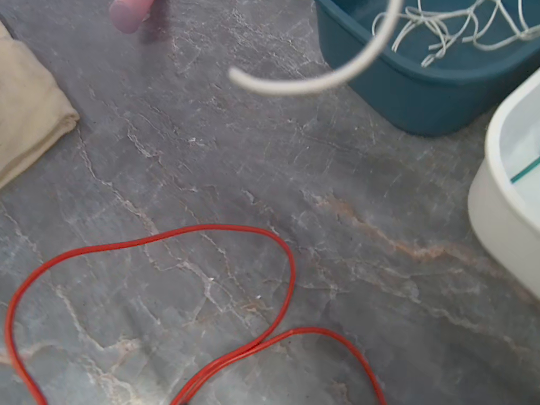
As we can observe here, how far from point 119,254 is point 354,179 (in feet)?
0.570

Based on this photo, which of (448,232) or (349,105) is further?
(349,105)

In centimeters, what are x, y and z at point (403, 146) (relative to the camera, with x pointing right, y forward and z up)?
(9.8, 26.1, 3.8)

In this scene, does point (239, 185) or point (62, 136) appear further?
point (62, 136)

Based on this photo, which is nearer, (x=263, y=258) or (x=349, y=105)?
(x=263, y=258)

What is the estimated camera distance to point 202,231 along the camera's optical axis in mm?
251

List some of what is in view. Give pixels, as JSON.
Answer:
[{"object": "red cable", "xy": [149, 242]}]

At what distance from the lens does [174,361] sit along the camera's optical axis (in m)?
0.212

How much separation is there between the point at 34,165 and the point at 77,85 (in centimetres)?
8.2

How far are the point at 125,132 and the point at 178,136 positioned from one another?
4.7 centimetres

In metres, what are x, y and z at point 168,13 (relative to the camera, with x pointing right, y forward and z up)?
(-0.101, 0.369, 0.175)

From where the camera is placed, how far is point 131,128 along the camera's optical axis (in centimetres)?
30.5

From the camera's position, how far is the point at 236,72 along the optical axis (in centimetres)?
31.1

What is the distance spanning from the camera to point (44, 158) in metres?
0.302

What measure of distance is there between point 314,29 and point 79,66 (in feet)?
0.733

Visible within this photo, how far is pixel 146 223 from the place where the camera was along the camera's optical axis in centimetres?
26.0

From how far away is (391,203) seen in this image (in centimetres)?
24.1

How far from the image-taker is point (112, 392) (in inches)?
8.23
